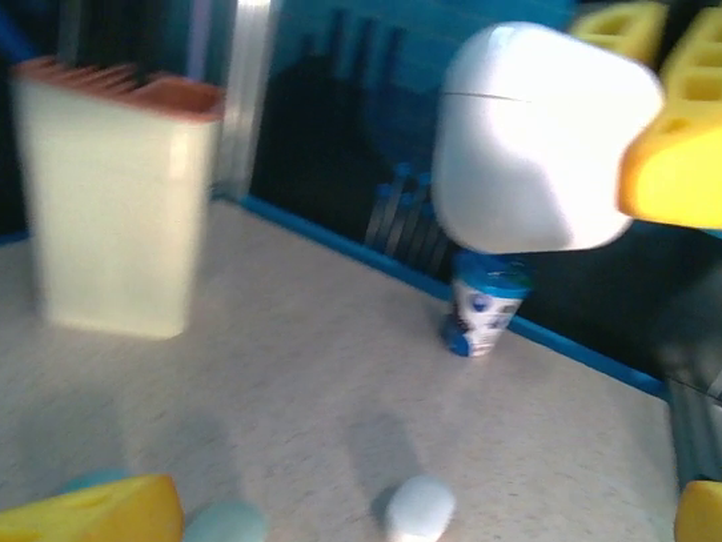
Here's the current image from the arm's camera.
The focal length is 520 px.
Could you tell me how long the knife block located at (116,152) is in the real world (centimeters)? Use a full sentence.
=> The real-world length of the knife block located at (116,152) comes to approximately 21.9 centimeters.
